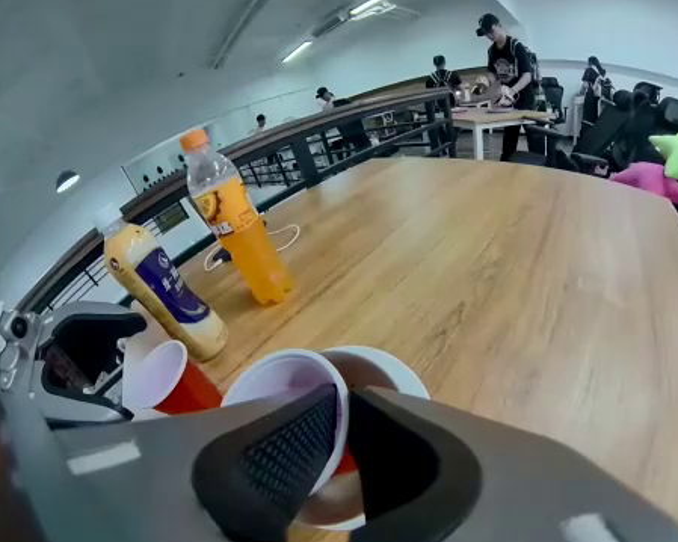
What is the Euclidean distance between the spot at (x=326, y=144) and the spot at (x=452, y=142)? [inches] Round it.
61 inches

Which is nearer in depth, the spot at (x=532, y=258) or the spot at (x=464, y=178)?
the spot at (x=532, y=258)

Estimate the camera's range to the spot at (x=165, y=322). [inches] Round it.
9 inches

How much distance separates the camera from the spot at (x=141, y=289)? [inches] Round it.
8 inches

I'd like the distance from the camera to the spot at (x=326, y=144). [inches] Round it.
101 inches

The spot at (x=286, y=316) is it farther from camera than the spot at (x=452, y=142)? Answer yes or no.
no

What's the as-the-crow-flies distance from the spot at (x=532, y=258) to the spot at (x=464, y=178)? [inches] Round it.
14 inches

